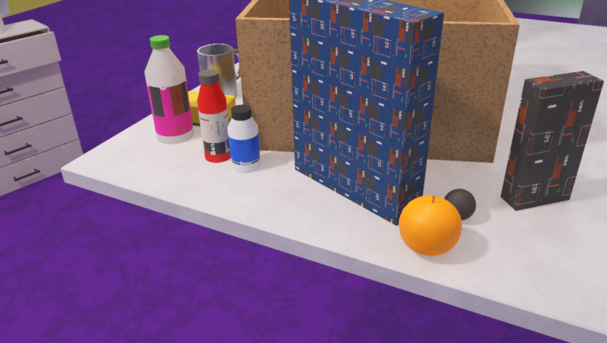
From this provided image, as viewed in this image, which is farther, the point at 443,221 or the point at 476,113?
the point at 476,113

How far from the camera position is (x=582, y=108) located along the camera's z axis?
673 millimetres

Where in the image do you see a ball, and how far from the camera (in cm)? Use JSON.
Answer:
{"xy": [462, 202], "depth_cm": 69.4}

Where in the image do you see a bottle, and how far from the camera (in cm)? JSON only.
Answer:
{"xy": [213, 117], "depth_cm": 82.3}

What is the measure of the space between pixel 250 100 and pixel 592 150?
0.56 m

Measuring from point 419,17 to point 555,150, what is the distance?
27.1 cm

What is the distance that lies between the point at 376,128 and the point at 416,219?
0.409 ft

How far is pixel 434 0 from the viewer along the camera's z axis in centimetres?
100.9

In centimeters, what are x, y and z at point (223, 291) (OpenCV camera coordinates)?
(-28.4, 42.7, 190.3)

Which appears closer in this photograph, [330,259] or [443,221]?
[443,221]

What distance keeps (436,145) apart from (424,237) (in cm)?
26.0

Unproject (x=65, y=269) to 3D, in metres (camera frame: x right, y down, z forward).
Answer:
(-0.899, 0.369, 2.021)

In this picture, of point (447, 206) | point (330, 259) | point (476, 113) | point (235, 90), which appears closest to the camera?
point (447, 206)

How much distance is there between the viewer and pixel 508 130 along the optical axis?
3.082ft

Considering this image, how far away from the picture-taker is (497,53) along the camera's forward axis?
0.76 metres

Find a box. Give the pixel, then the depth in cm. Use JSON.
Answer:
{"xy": [364, 98], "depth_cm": 66.7}

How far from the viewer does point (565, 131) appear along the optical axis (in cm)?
68.6

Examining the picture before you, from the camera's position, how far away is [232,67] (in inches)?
41.40

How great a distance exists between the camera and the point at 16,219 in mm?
2297

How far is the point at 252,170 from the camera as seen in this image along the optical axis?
83.6 centimetres
